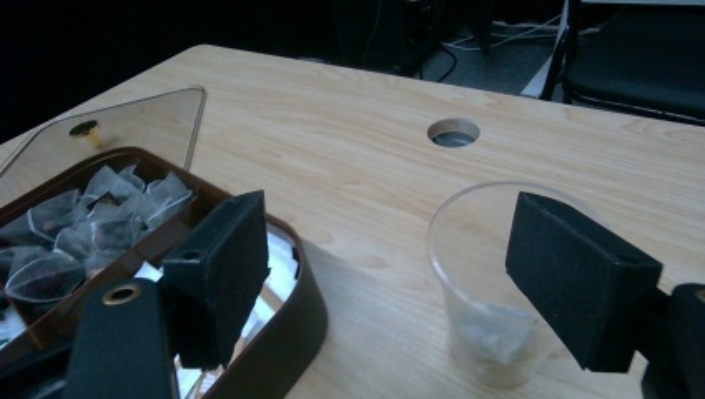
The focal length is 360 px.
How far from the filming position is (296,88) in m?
0.48

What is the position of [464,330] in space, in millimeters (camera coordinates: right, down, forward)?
(47, 55, 151)

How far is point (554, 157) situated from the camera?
308 mm

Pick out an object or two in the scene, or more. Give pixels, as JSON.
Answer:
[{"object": "clear plastic cup", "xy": [491, 281]}]

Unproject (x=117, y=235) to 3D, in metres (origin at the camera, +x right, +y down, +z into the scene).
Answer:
(-0.167, 0.026, 0.255)

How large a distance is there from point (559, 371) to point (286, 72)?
1.567ft

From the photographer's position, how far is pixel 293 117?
1.396 ft

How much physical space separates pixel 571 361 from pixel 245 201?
196mm

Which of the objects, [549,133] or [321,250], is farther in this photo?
[549,133]

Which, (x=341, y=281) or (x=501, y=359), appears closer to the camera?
(x=501, y=359)

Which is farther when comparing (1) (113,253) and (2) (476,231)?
(1) (113,253)

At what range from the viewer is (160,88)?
0.56m

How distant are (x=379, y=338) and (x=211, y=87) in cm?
45.4

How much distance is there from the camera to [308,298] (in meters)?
0.19

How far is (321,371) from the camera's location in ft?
0.69

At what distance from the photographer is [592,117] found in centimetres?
33.8

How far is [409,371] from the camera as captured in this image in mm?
202

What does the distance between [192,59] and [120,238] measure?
0.48 metres
